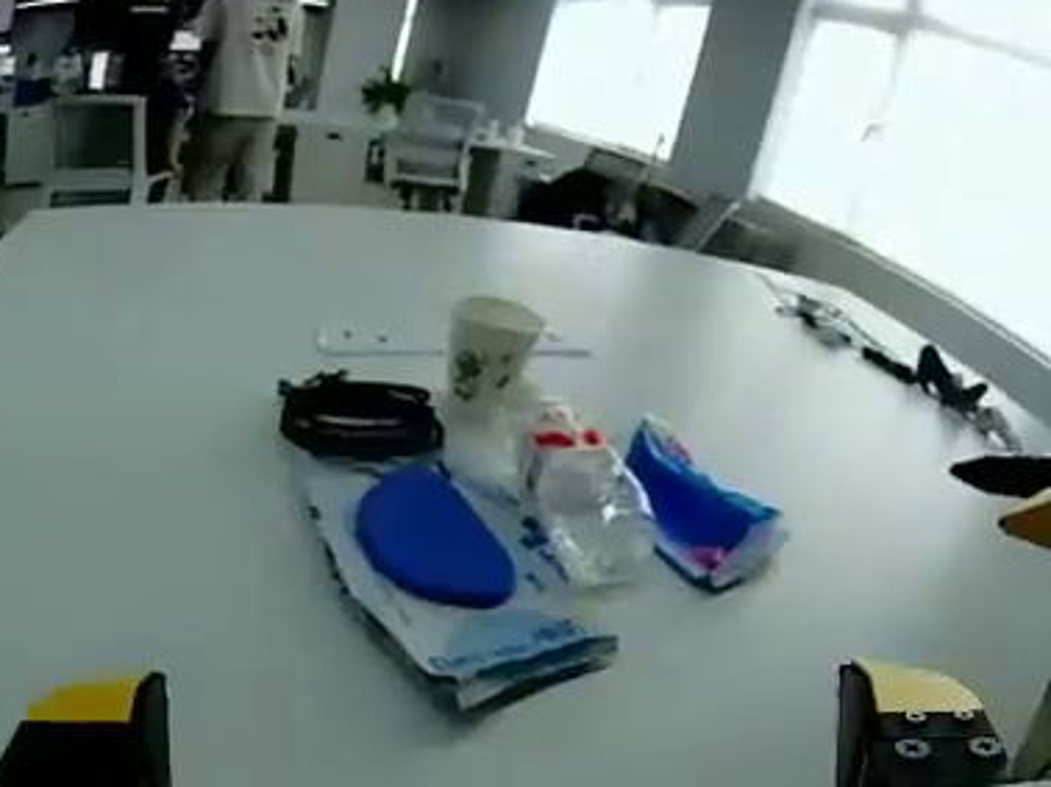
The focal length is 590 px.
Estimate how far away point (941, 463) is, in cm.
64.0
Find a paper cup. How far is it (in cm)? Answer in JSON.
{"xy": [493, 340], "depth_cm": 42.6}
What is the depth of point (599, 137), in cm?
357.1
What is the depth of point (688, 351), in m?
0.724
